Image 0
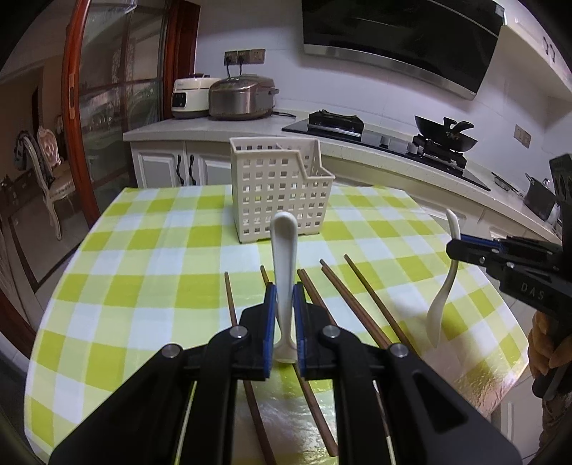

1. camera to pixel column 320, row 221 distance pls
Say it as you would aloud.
Thirty-six centimetres
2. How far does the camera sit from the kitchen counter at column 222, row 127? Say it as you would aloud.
Seventy centimetres
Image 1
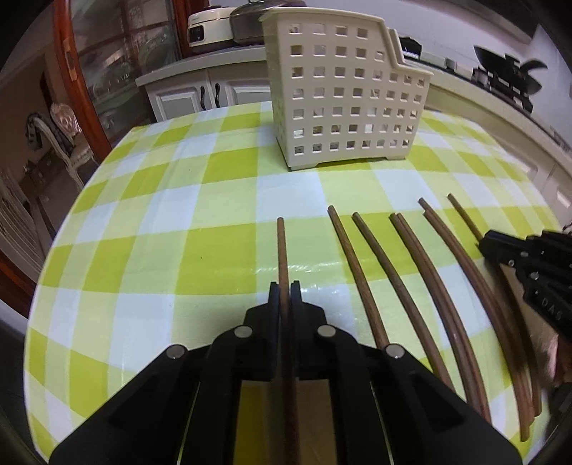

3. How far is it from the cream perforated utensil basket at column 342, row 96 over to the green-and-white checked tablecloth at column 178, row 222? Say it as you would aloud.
Seventeen centimetres
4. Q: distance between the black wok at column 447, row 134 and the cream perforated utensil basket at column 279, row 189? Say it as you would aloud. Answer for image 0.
Seventy-four centimetres
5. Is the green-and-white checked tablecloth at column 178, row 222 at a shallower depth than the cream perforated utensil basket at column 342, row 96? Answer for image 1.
No
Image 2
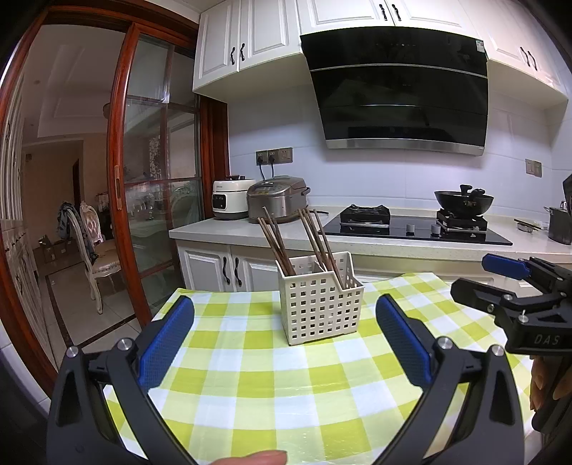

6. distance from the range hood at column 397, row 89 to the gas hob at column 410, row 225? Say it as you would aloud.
Sixty-four centimetres
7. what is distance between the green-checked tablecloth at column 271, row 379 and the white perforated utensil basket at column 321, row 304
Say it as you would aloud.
Fifteen centimetres
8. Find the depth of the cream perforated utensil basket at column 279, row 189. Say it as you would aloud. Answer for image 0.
Thirty centimetres
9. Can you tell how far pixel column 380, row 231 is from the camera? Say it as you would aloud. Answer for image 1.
Sixteen centimetres
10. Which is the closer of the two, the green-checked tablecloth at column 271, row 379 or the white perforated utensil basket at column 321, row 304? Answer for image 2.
The green-checked tablecloth
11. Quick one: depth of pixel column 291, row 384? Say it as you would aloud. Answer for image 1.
Ten centimetres
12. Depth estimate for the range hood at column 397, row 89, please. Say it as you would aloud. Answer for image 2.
Seventy-five centimetres
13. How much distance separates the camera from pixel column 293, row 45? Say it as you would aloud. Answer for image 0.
Eighty-five centimetres
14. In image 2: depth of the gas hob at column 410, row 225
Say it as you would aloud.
Sixty-eight centimetres
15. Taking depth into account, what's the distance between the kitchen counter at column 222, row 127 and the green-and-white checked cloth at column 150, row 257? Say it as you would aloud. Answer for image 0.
Fifty-eight centimetres
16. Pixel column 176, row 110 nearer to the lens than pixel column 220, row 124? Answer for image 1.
No
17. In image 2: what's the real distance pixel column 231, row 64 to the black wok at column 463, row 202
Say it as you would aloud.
One hundred thirty centimetres
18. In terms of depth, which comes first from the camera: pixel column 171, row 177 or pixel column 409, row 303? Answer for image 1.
Pixel column 409, row 303
